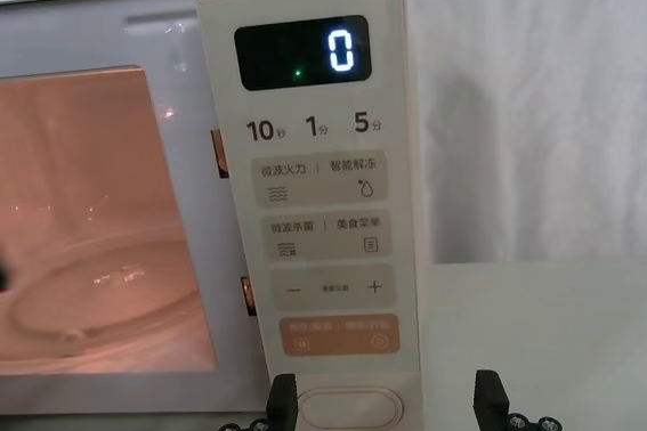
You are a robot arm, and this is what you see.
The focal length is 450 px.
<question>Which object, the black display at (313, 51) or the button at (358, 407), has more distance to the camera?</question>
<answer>button</answer>
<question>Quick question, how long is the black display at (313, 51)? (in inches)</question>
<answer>2.0</answer>
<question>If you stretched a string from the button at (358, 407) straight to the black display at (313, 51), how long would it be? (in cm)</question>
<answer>17.6</answer>
